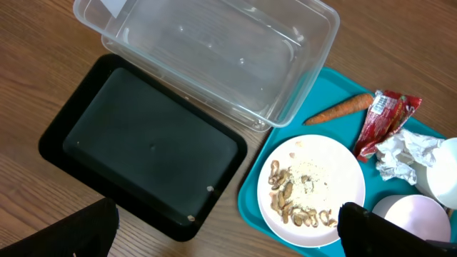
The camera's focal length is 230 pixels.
Report fingertip-to-large teal tray @ x=335, y=88 range.

Roughly 39 cm.

After a 50 cm push forward along its pointing axis, is the end effector still shy of the shallow black rectangular tray @ x=129, y=138?

Nope.

Determine if the end effector, advanced 50 cm along its pointing direction, would still be short of the white plate @ x=321, y=150.

Nope.

how far sideways is the red wrapper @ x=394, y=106 from the tool tip

Right by 28 cm.

How far does the TCP still need to travel forward to reach the level of the red wrapper?

Roughly 30 cm.

